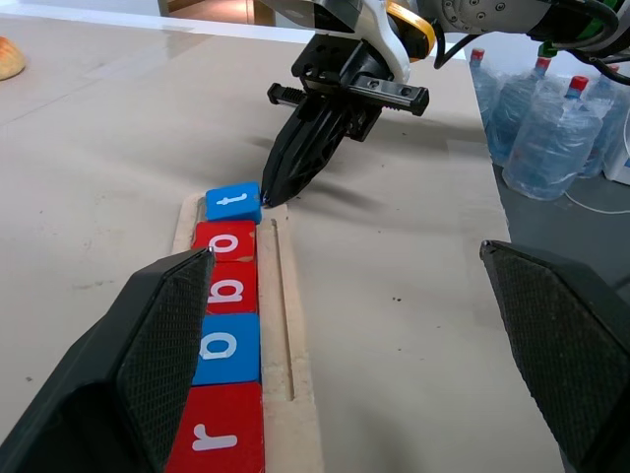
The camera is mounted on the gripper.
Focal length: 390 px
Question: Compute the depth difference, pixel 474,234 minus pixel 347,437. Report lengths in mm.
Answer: About 99 mm

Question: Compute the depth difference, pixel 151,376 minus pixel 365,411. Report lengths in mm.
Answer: About -79 mm

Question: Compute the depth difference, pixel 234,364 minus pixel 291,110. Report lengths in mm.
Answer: About -214 mm

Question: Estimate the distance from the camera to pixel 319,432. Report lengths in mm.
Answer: About 137 mm

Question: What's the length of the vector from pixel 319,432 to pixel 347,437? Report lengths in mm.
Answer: About 10 mm

